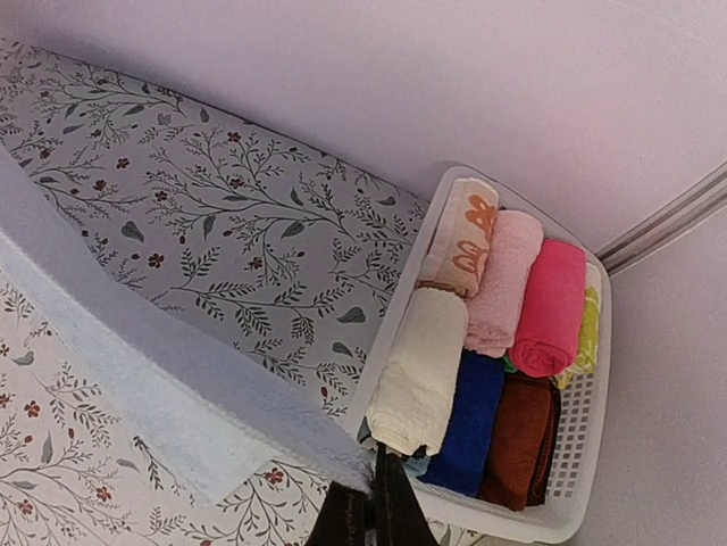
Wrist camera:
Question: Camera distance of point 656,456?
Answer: 0.296 m

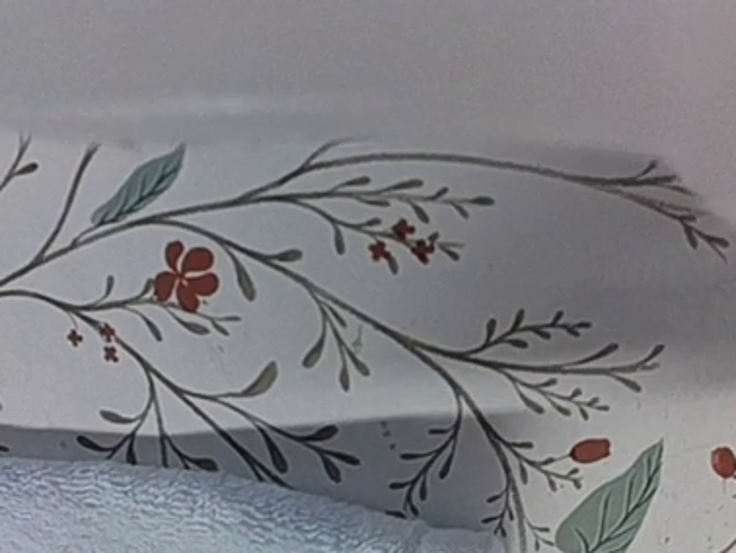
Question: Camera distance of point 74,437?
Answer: 0.153 m

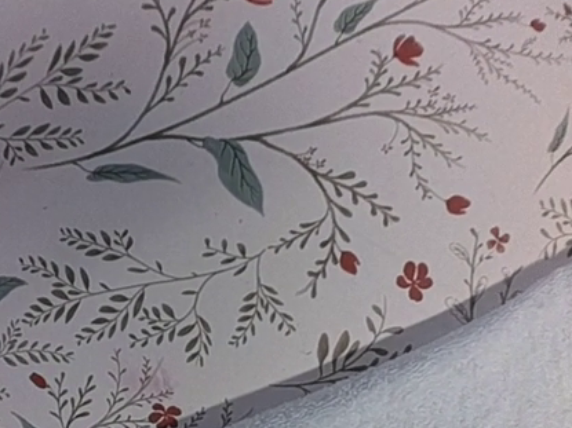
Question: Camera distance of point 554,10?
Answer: 0.214 m

